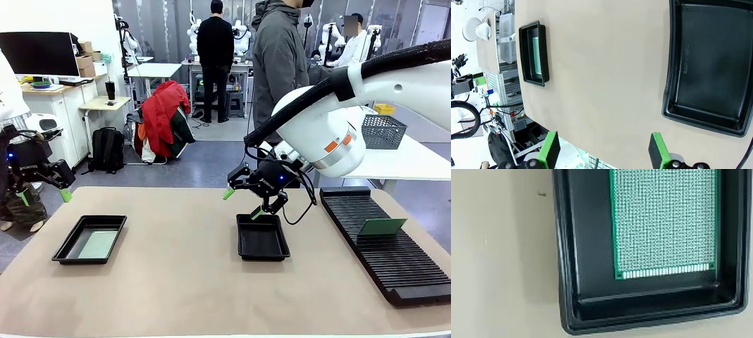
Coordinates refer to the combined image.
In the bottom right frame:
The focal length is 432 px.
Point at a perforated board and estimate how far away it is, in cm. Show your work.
Location: (662, 197)
Opposite edges: (610, 197), (717, 192)
Apparent size = sqrt((717 - 610)^2 + (197 - 192)^2) = 107 px
True size: about 8.0 cm
Depth = focal length * true size / apparent size = 432 * 8.0 / 107 = 32.3 cm
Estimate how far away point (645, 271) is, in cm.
32.3
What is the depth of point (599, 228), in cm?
30.7
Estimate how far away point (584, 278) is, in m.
0.318
